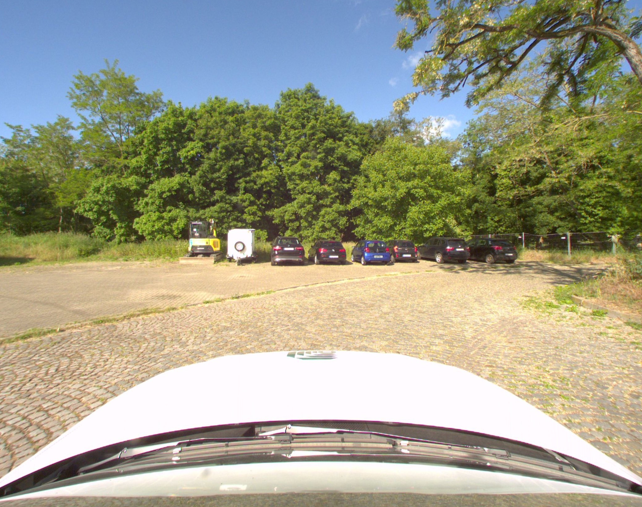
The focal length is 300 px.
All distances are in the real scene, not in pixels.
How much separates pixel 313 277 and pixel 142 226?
19.7 metres

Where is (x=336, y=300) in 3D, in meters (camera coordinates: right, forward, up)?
(0.35, 7.50, -1.12)

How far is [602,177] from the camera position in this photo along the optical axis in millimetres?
17326

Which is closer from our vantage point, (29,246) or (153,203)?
(29,246)

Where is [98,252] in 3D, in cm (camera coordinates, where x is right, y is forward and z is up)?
(-1539, 2007, 7)

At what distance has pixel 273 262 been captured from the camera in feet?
54.3

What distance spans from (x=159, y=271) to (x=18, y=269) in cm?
679

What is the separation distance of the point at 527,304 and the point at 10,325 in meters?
10.8

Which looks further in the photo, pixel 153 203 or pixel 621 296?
pixel 153 203

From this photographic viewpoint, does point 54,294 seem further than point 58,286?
No

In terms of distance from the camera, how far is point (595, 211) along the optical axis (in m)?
21.6

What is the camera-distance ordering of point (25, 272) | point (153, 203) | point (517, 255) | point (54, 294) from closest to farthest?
1. point (54, 294)
2. point (25, 272)
3. point (517, 255)
4. point (153, 203)

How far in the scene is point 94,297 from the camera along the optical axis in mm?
7710

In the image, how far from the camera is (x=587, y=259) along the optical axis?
2041 cm

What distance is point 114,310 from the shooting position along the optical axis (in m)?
6.44

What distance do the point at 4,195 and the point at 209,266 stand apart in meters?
49.3

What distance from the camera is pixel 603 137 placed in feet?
23.7

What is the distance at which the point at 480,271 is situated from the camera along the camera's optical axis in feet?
50.0

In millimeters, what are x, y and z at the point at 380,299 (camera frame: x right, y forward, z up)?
(1441, 7552, -1115)

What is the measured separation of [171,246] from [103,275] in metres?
8.69

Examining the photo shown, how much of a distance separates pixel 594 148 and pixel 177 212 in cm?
3035

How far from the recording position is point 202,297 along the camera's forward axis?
7972 millimetres

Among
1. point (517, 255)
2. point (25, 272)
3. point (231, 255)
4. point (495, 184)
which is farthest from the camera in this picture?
point (495, 184)
